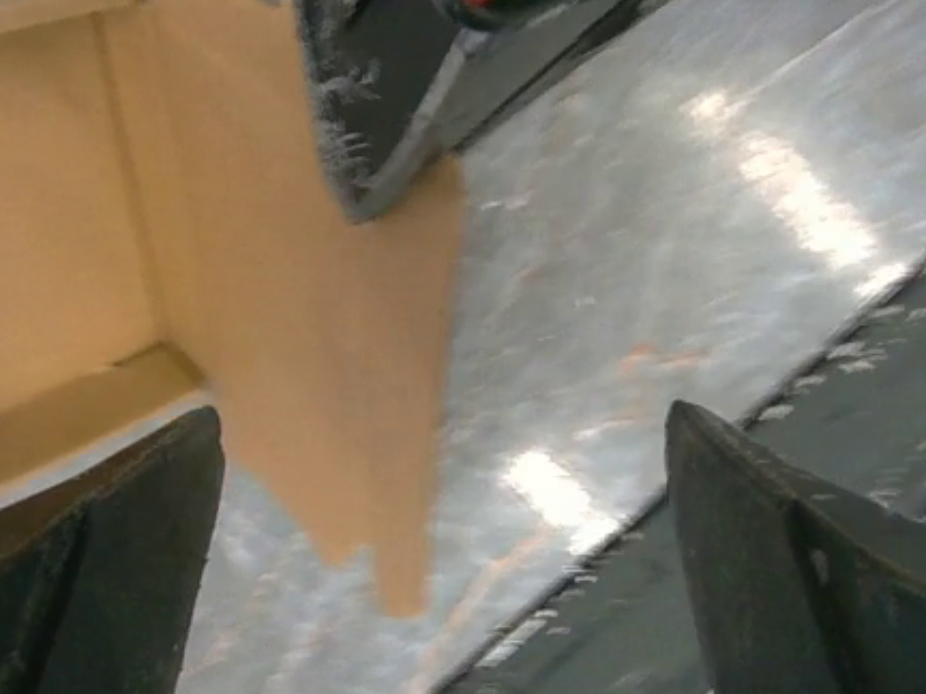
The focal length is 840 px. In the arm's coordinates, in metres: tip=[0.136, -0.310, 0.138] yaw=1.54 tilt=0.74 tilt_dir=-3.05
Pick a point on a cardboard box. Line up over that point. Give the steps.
Cardboard box: at (48, 204)
Going straight down, the gripper lands at: (489, 327)
Gap right in the picture ~ -0.118 m
Gap up in the picture ~ 0.040 m
Picture right, in the arm's axes = (cos(yaw), sin(yaw)) = (cos(1.54), sin(1.54)) = (0.031, 1.000)
Picture up, in the arm's axes = (-sin(yaw), cos(yaw)) = (-1.000, 0.031)
Move = gap right * picture right + gap up * picture up = -0.118 * (0.031, 1.000) + 0.040 * (-1.000, 0.031) = (-0.044, -0.117) m
Target = tip + move = (0.136, -0.310) + (-0.044, -0.117) = (0.092, -0.427) m
Distance to move = sqrt((-0.044)**2 + (-0.117)**2) = 0.125 m
Lined up before moving (within 0.02 m)? 0.125 >= 0.02, so no
